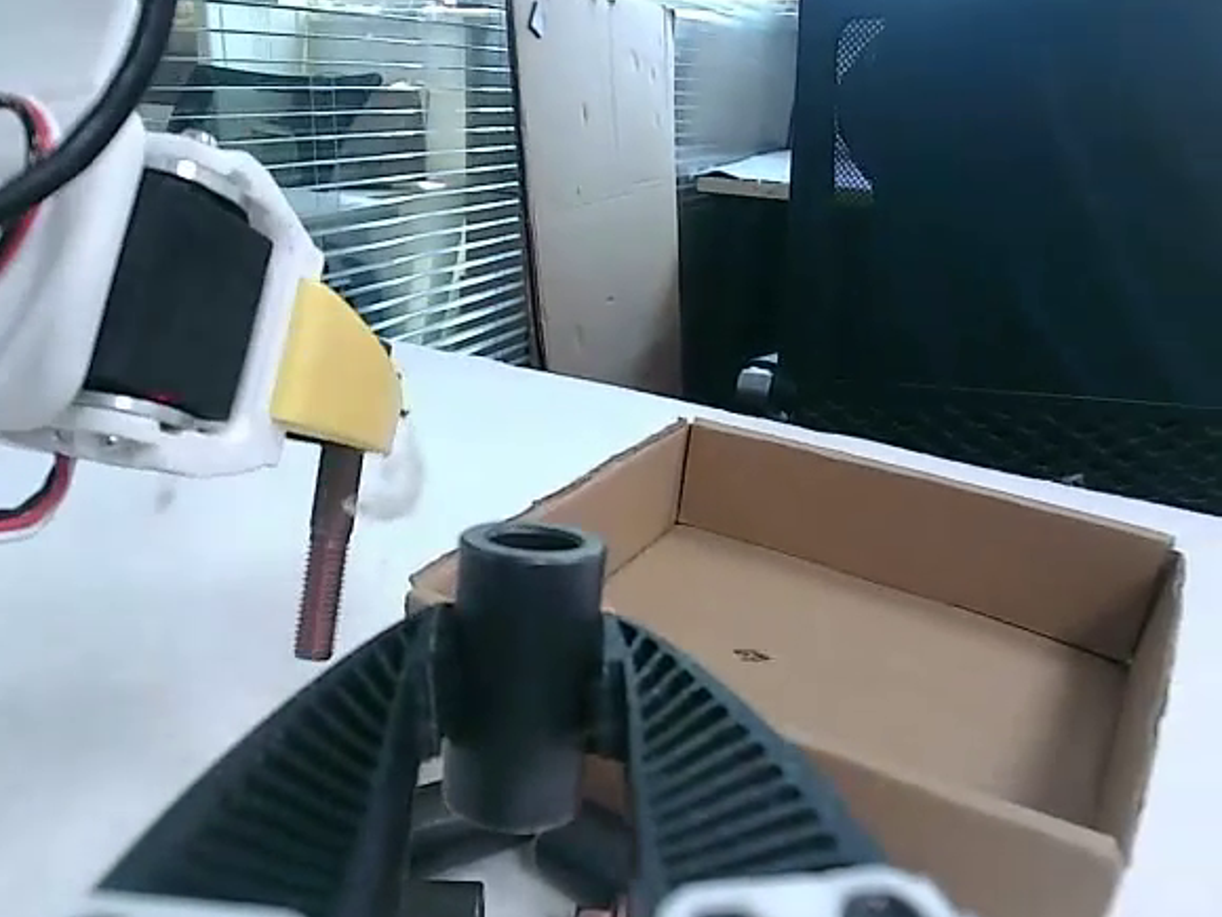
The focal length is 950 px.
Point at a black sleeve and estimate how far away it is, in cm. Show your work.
Position in the image: (523, 681)
Edge pixels: (514, 835), (520, 521)
Span in the image = sqrt((520 - 514)**2 + (835 - 521)**2) = 314 px
Actual span ~ 4.2 cm
Distance from the camera = focal length * actual span / span in the image = 950 * 4.2 / 314 = 12.7 cm
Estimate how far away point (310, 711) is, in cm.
10.6
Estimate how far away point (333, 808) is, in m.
0.092
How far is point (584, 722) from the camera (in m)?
0.127
